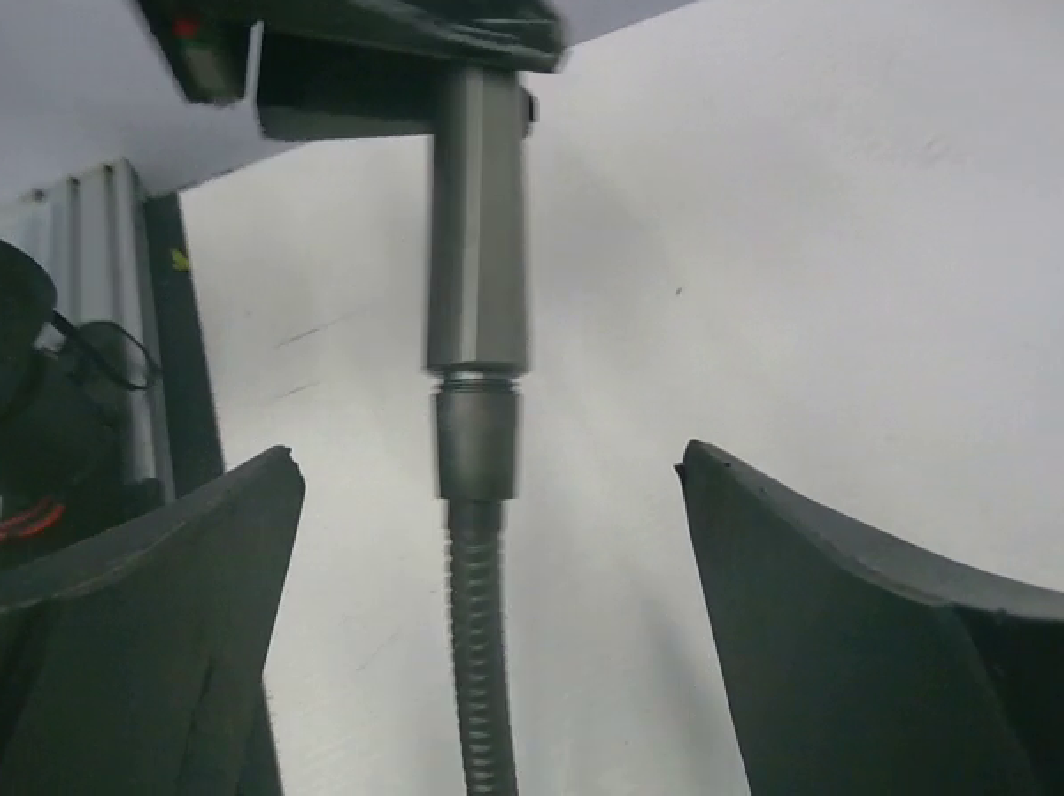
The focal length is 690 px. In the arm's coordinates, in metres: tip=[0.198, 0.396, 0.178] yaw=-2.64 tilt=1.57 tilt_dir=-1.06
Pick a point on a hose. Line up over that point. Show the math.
Hose: at (471, 520)
Spot straight below the gripper: (508, 493)
Gap right in the picture ≈ -0.010 m
Gap up in the picture ≈ -0.005 m
Picture right, in the arm's axes = (cos(yaw), sin(yaw)) = (cos(-2.64), sin(-2.64)) = (-0.877, -0.481)
Picture up, in the arm's axes = (-sin(yaw), cos(yaw)) = (0.481, -0.877)
Move = gap right × picture right + gap up × picture up = -0.010 × (-0.877, -0.481) + (-0.005) × (0.481, -0.877) = (0.006, 0.009) m
Target = tip + move = (0.198, 0.396) + (0.006, 0.009) = (0.204, 0.405) m
Distance to move = √(0.006² + 0.009²) = 0.011 m
Already lined up (within 0.02 m)? 0.011 < 0.02, so yes
